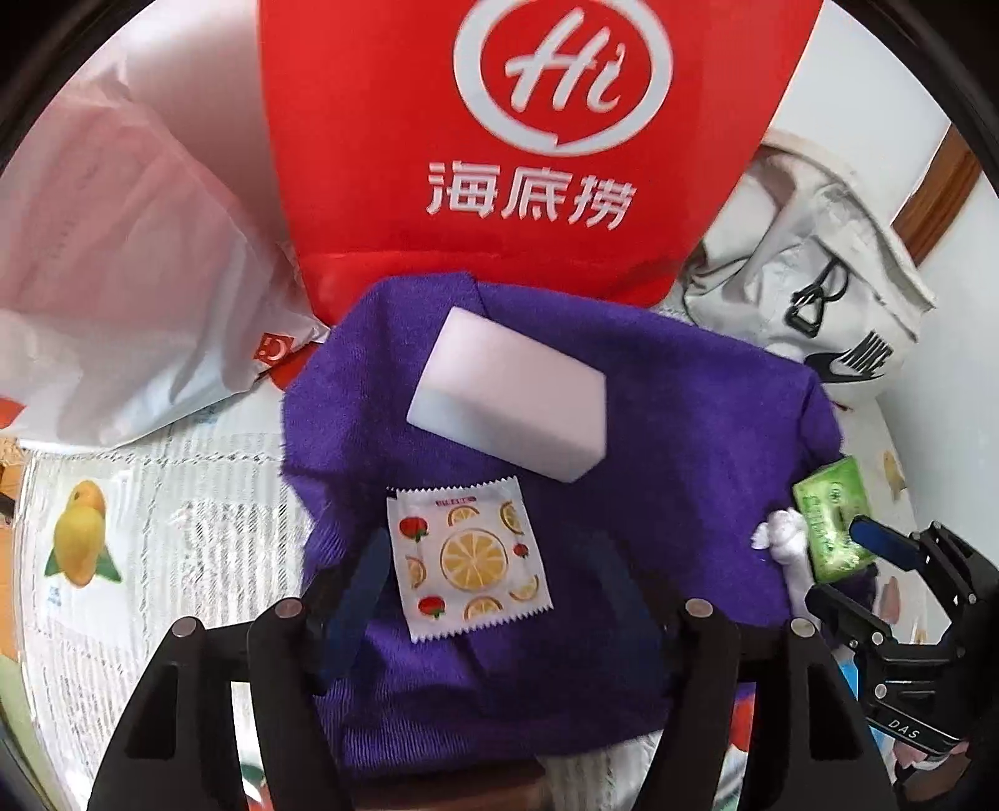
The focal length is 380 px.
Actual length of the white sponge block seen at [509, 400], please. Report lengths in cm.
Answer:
8.2
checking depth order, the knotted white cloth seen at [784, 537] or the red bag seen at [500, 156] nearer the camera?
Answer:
red bag
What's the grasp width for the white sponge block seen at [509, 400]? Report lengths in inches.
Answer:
2.1
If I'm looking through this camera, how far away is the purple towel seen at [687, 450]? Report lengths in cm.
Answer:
20.7
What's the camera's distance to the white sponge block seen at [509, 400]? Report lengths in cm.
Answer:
15.3
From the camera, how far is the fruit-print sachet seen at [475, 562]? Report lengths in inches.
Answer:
6.0
